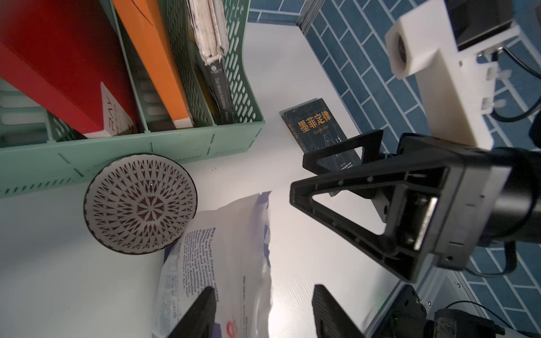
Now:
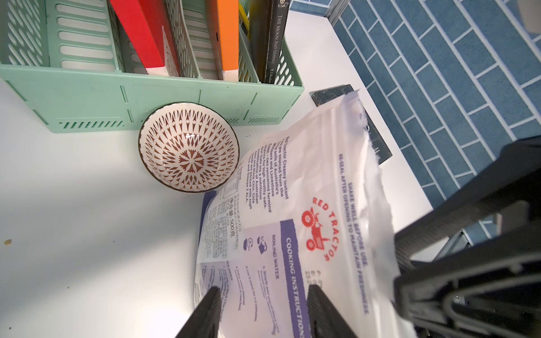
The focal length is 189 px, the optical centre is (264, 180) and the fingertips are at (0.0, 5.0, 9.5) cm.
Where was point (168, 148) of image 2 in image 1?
[123, 199]
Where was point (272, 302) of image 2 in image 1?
out of view
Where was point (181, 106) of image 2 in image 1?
[132, 159]
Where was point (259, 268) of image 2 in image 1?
out of view
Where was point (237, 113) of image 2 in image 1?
[198, 151]
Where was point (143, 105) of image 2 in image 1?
[90, 162]
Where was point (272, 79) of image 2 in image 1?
[230, 118]
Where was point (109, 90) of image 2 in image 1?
[46, 158]
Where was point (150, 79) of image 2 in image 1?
[89, 143]
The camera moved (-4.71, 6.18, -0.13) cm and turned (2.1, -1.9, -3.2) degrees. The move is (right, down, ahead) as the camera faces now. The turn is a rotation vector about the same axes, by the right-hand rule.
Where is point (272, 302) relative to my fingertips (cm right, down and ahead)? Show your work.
Same point in image 1: out of view, so can't triangulate
Depth by eye ≈ 11.4 cm
Right of the camera ≈ 0.5 cm
Down from the camera ≈ 6.8 cm
From the fingertips = (right, down, depth) − fingertips = (0.5, 6.8, 11.4) − (0.0, 5.0, 9.5) = (0.5, 1.8, 1.9) cm
If I closed now, would that point be between the fingertips? no
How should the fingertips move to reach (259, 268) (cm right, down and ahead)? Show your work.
Same point in image 1: out of view, so can't triangulate
Depth by eye ≈ 12.2 cm
Right of the camera ≈ -0.3 cm
Down from the camera ≈ 5.3 cm
From the fingertips = (right, down, depth) − fingertips = (-0.3, 5.3, 12.2) − (0.0, 5.0, 9.5) = (-0.3, 0.3, 2.7) cm
If I closed now, would that point be between the fingertips? no
